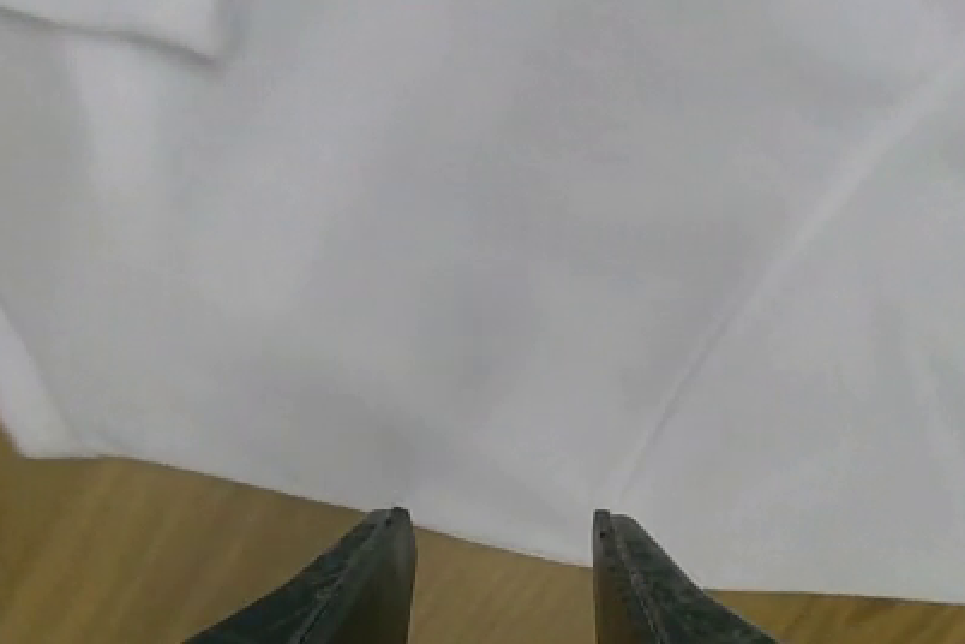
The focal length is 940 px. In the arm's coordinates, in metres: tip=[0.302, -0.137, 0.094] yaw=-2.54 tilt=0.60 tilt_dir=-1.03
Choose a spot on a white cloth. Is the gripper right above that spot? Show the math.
White cloth: pixel (752, 195)
Going straight down, the gripper lands at: (500, 398)
Gap right in the image ≈ 0.059 m
Gap up in the image ≈ 0.047 m
Image right, in the arm's axes = (cos(yaw), sin(yaw)) = (cos(-2.54), sin(-2.54)) = (-0.824, -0.566)
Image up, in the arm's axes = (-sin(yaw), cos(yaw)) = (0.566, -0.824)
Move = gap right × image right + gap up × image up = 0.059 × (-0.824, -0.566) + 0.047 × (0.566, -0.824) = (-0.022, -0.072) m
Target = tip + move = (0.302, -0.137) + (-0.022, -0.072) = (0.280, -0.209) m
Distance to move = √((-0.022)² + (-0.072)²) = 0.075 m
Lined up (within 0.02 m)? 0.075 ≥ 0.02, so no
